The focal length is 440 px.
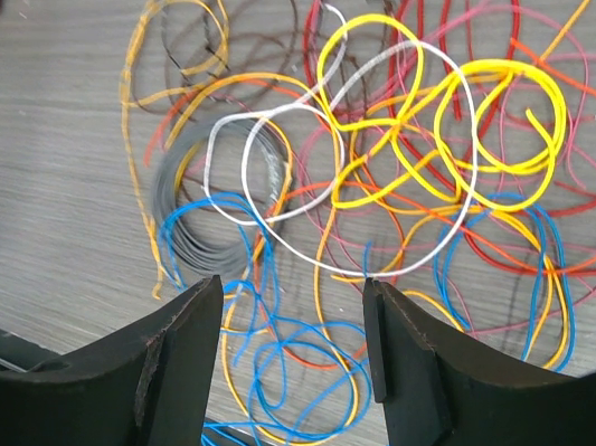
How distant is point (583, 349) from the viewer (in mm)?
237

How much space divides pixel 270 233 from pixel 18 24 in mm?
368

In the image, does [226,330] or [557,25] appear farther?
[226,330]

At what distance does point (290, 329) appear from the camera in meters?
0.306

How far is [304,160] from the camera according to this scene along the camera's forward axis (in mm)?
312

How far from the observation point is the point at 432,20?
285mm

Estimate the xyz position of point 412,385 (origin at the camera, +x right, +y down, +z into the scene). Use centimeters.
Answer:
(2.5, 3.6, 9.4)

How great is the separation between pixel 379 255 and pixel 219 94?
17.7 cm

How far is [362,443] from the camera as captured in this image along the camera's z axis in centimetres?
28.1

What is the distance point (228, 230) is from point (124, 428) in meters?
0.266

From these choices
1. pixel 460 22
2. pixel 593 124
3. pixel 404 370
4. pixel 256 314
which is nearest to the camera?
pixel 404 370

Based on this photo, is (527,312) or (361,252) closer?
(527,312)

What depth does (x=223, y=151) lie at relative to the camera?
1.115ft

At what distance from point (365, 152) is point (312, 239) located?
0.069 meters

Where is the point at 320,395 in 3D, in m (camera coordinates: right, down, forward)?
(0.015, 0.118, 0.295)

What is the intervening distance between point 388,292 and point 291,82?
0.737 feet

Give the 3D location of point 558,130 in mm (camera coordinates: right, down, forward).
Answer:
(145, -51, 242)

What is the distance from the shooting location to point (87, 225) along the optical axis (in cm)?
39.4

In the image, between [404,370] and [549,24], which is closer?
[404,370]

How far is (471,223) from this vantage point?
254 millimetres

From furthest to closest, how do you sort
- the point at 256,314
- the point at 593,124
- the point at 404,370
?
1. the point at 256,314
2. the point at 593,124
3. the point at 404,370

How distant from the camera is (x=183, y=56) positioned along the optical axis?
1.194 ft

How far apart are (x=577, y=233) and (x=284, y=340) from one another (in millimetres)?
192
